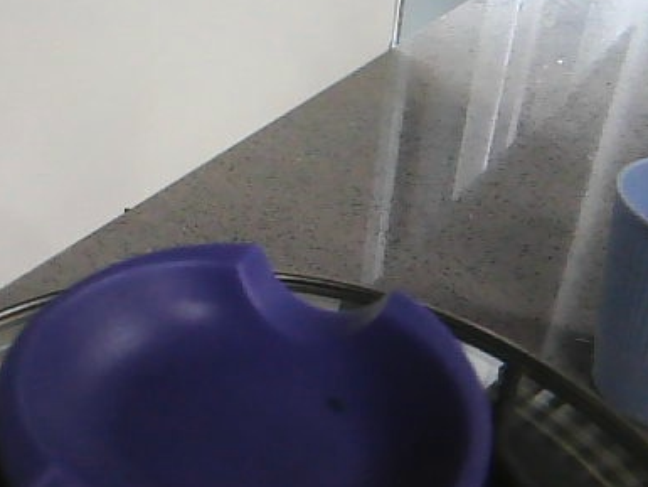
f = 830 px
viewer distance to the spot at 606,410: 7.2 in.
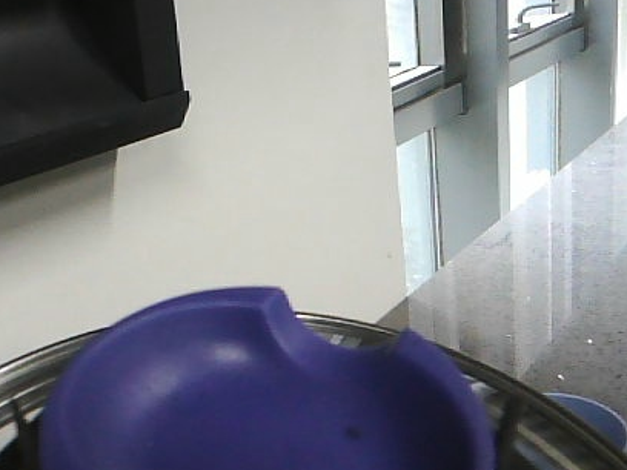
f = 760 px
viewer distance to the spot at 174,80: 18.6 in.
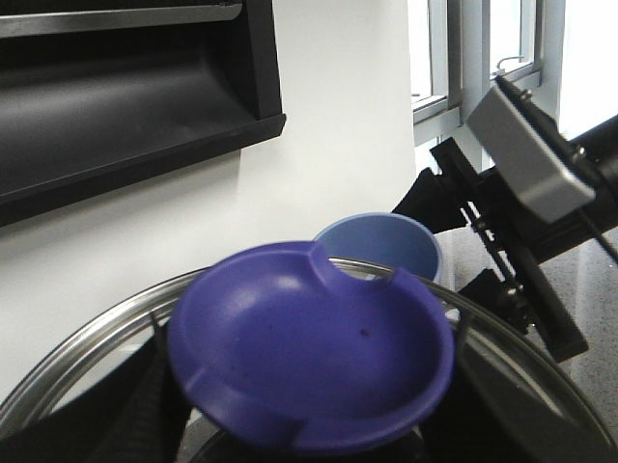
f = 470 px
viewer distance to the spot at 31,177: 13.1 in.
